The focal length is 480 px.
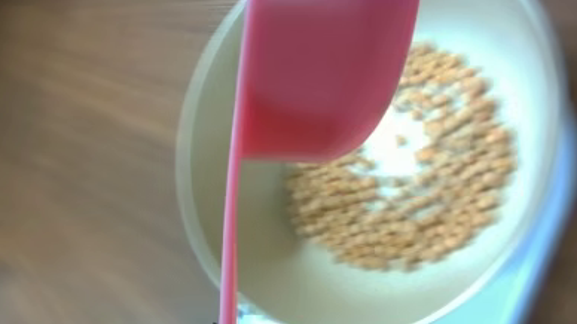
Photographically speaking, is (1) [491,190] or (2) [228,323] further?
(1) [491,190]

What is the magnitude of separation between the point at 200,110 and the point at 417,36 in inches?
4.47

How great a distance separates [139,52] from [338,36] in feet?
1.351

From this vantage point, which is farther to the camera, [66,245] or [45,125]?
[45,125]

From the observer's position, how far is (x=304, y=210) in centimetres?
26.1

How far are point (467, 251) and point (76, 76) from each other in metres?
0.482

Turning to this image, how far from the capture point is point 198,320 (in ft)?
1.196

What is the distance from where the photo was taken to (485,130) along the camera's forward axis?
0.217m

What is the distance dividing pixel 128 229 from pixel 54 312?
160mm

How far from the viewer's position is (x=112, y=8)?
0.515 metres

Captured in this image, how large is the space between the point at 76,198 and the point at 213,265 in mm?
338

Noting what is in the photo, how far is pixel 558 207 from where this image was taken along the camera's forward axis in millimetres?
226

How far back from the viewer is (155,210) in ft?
1.366

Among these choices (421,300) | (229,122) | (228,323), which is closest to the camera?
(228,323)

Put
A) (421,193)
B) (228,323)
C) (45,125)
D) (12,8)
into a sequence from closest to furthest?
(228,323) → (421,193) → (45,125) → (12,8)

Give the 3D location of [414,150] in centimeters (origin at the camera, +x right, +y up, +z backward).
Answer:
(5.7, 0.5, -23.4)

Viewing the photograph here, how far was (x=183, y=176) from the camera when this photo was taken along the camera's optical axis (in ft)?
0.814

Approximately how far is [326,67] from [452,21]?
14.8 centimetres

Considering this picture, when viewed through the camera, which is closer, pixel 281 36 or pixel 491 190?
pixel 281 36

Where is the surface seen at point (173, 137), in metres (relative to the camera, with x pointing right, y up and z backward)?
(-0.102, 0.022, -0.418)

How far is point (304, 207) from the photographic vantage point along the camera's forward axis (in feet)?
0.860

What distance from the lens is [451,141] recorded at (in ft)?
0.730

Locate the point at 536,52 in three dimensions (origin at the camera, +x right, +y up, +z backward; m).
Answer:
(0.076, 0.034, -0.161)
